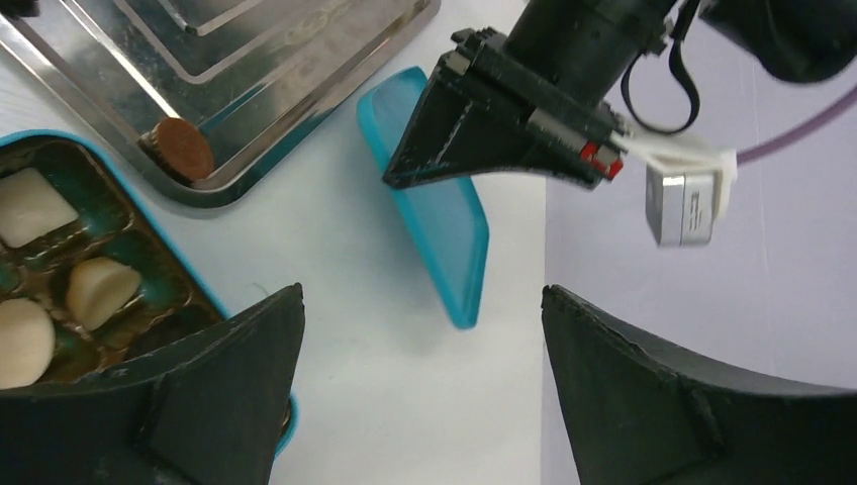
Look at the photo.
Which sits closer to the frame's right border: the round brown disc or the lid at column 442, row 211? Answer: the lid
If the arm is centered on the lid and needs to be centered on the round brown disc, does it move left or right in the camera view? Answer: left
